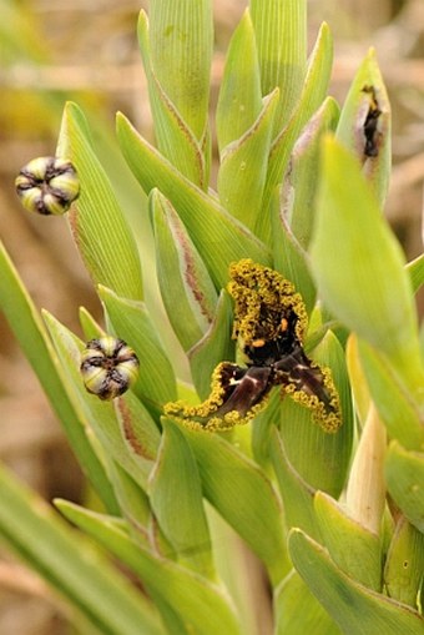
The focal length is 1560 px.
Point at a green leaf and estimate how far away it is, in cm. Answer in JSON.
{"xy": [299, 117], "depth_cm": 29.9}
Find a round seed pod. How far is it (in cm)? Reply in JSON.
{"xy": [48, 185], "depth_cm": 29.0}
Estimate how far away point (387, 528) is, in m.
0.29
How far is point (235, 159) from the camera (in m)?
0.30
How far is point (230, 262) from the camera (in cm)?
29.7
